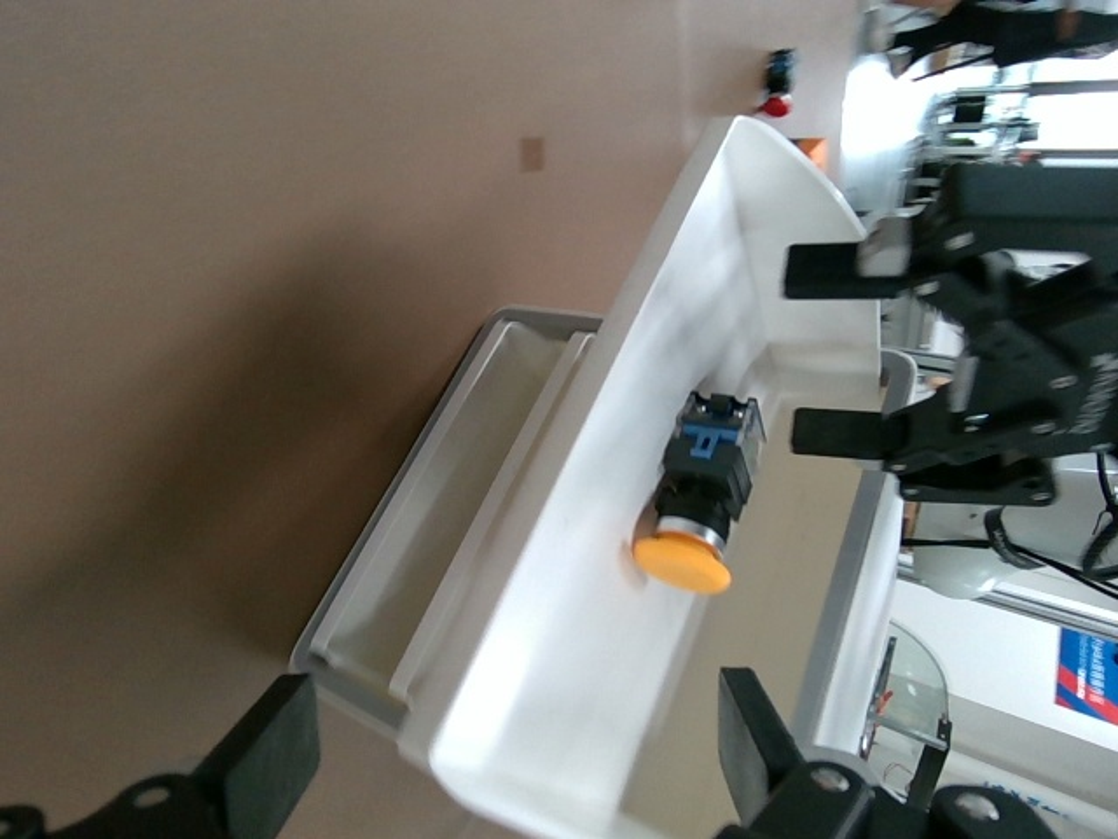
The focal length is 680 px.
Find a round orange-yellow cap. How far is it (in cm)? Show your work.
Pixel: (683, 560)
Edges: (633, 545), (730, 577)
Size in the image = sqrt((730 - 633)**2 + (577 - 545)**2) = 102 px
Real size ~ 4.0 cm
Distance = focal length * real size / size in the image = 680 * 4.0 / 102 = 26.7 cm
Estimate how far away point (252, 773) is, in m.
0.119
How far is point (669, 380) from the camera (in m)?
0.273
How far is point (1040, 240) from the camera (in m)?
0.210
